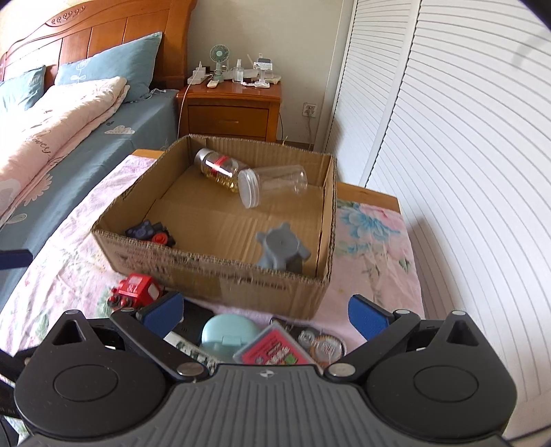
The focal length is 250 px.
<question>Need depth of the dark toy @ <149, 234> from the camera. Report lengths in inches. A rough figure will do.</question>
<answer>11 inches.</answer>
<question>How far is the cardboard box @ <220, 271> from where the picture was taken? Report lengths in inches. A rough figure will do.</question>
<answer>9 inches.</answer>
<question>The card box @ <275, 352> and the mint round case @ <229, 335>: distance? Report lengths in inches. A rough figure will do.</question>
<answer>2 inches.</answer>
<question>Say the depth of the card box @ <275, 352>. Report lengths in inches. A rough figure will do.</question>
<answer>9 inches.</answer>
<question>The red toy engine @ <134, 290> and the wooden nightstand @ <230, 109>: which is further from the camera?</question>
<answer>The wooden nightstand.</answer>
